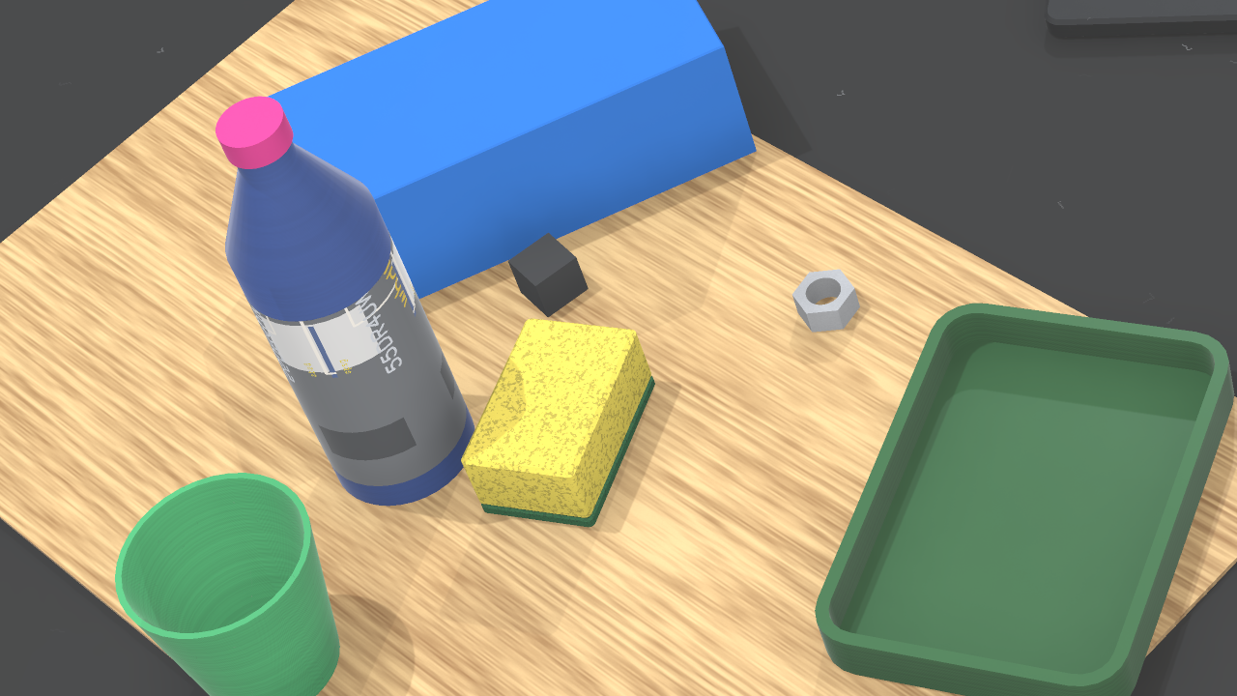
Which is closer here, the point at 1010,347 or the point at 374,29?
the point at 1010,347

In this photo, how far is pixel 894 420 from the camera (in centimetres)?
138.4

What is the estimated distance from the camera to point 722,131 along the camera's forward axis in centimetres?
153.1

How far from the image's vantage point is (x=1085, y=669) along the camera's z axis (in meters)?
1.30

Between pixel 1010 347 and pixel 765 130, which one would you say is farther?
pixel 765 130

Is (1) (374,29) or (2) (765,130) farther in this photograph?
(1) (374,29)

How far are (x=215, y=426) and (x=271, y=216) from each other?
214 mm

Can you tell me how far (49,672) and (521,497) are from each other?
0.23m

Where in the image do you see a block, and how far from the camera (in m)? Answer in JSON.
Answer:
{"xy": [548, 275], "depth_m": 1.496}

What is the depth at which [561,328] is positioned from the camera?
1.45 metres

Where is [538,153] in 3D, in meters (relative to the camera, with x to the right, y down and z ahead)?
(-0.038, -0.093, 1.501)

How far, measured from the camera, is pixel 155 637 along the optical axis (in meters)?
1.34

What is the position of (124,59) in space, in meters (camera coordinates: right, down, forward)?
(-0.271, -0.158, 1.723)

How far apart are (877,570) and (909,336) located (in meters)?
0.14

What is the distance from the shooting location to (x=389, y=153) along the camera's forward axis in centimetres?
150.4

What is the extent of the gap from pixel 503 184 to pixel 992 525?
30.6 centimetres

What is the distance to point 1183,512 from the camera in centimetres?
132.0

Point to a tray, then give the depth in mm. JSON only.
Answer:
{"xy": [1027, 506], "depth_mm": 1359}

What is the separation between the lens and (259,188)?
4.358 ft
